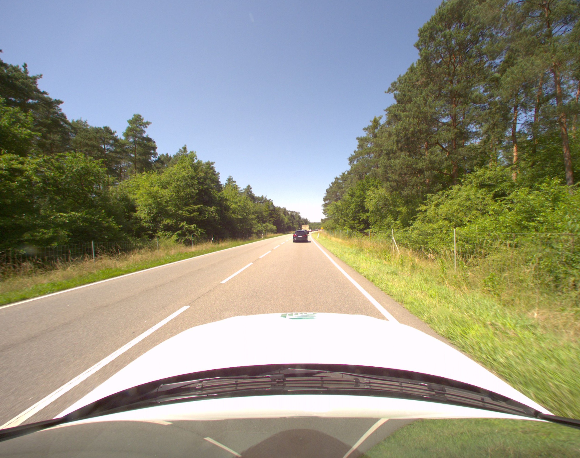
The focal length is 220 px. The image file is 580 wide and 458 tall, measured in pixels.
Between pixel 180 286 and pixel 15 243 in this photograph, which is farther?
pixel 15 243

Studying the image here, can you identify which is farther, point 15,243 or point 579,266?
point 15,243

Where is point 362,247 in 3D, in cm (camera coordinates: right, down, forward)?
(503, 125, 1508)

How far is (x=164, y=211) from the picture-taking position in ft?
91.6

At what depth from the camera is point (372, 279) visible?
255 inches

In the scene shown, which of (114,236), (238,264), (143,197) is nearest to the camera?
(238,264)

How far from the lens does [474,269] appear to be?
6.77 metres

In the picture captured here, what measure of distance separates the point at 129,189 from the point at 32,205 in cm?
1660

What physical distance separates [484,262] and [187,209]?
26477 millimetres

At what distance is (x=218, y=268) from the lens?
29.7 ft

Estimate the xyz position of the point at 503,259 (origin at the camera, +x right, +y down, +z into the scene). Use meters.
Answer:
(6.91, 0.97, 6.95)

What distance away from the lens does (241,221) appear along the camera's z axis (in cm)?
4260

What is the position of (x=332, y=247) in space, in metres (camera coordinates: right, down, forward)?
(3.28, 1.41, 16.84)

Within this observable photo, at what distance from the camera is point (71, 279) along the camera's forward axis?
7128mm

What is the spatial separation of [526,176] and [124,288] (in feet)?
71.8

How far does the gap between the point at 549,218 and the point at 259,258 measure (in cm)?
1175

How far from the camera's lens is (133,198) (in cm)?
2976

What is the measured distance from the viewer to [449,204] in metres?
14.2

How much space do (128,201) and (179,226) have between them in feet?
37.1

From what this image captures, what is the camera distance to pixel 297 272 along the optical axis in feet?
26.1

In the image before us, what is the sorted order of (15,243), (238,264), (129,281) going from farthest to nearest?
(15,243), (238,264), (129,281)

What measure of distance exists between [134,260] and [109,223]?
833 centimetres
